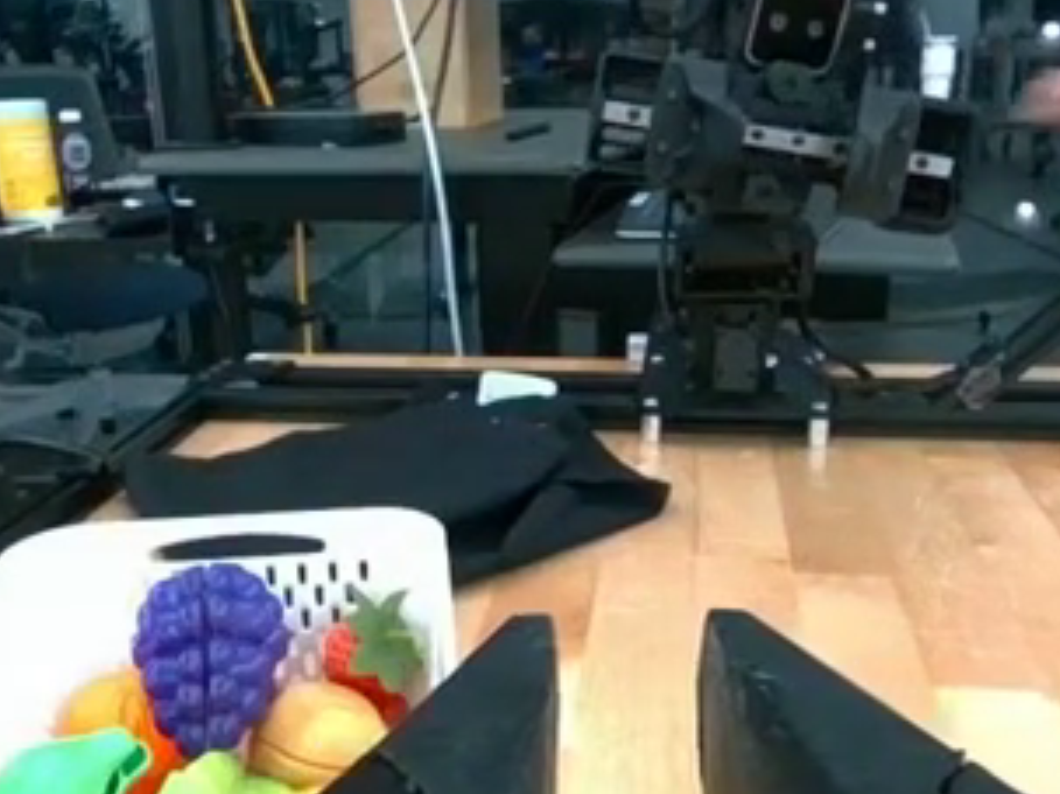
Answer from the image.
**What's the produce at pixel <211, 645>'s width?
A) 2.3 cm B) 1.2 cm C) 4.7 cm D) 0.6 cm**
C) 4.7 cm

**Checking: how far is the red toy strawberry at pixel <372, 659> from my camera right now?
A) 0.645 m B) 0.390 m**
B) 0.390 m

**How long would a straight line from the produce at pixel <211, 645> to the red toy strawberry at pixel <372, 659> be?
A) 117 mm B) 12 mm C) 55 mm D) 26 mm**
C) 55 mm

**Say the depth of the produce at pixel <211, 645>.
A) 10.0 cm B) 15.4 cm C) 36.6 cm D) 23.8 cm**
C) 36.6 cm

